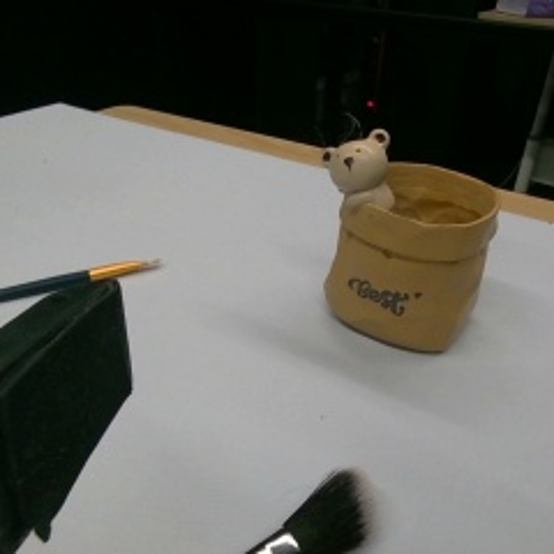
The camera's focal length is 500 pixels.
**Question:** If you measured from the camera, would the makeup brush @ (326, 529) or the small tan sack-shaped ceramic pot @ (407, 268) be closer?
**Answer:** makeup brush

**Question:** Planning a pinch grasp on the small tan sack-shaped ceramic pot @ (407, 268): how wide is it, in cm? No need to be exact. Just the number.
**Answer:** 7

